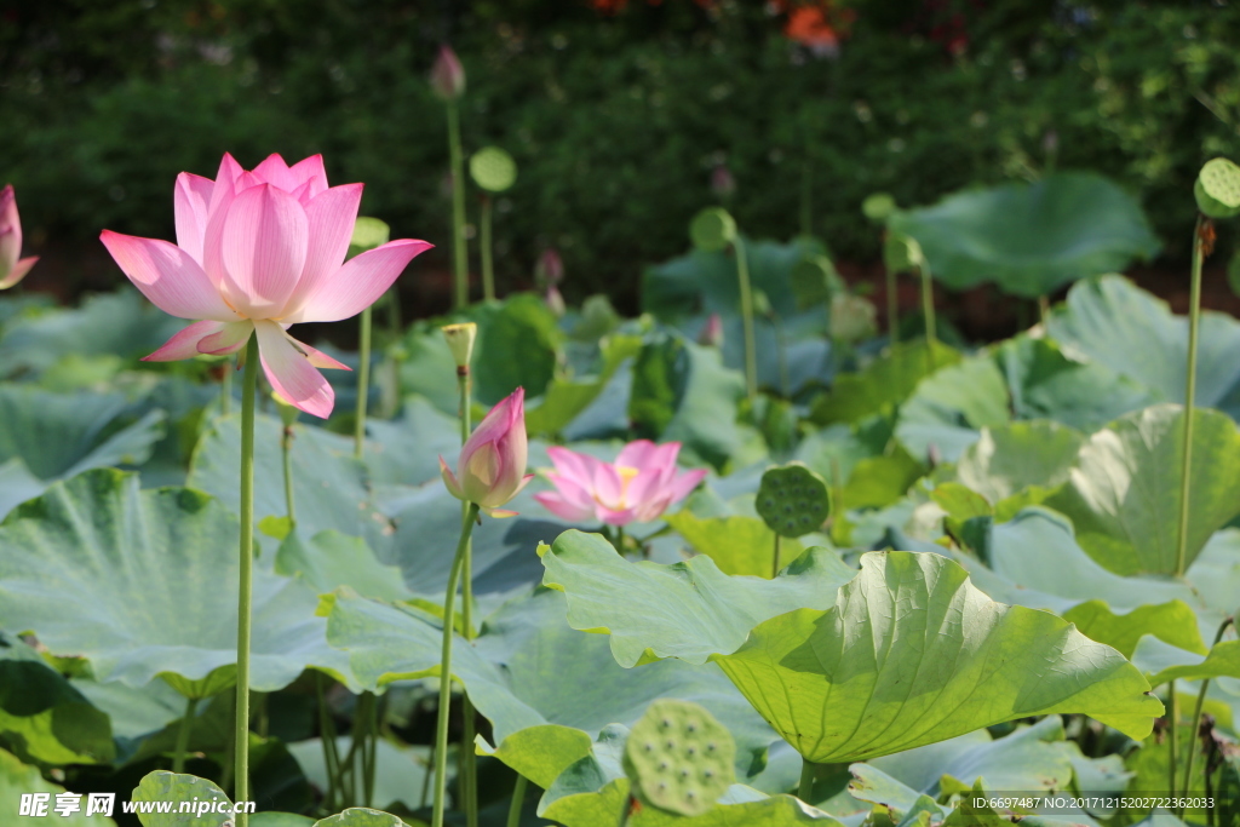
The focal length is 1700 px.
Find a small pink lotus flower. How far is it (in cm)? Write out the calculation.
Pixel: (262, 269)
Edges: (108, 250), (391, 281)
Size in pixels = √((391 - 108)² + (281 - 250)²) = 285 px
Physical size ≈ 19.0 cm
Depth = focal length · physical size / size in pixels = 1700 · 19.0 / 285 = 113.3 cm
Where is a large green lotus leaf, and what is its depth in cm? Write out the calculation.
Pixel: (528, 683)
Edges: (327, 627), (774, 735)
Size in pixels = √((774 - 327)² + (735 - 627)²) = 460 px
Physical size ≈ 38.9 cm
Depth = focal length · physical size / size in pixels = 1700 · 38.9 / 460 = 143.8 cm
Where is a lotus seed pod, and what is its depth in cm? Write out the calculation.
Pixel: (679, 758)
Edges: (650, 705), (710, 809)
Size in pixels = √((710 - 650)² + (809 - 705)²) = 120 px
Physical size ≈ 6.8 cm
Depth = focal length · physical size / size in pixels = 1700 · 6.8 / 120 = 96.3 cm
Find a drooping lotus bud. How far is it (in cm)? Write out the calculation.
Pixel: (493, 459)
Edges: (474, 503), (522, 389)
Size in pixels = √((522 - 474)² + (503 - 389)²) = 124 px
Physical size ≈ 8.9 cm
Depth = focal length · physical size / size in pixels = 1700 · 8.9 / 124 = 122.0 cm
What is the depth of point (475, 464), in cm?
121.2
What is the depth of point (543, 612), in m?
1.503
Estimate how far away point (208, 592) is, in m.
1.608
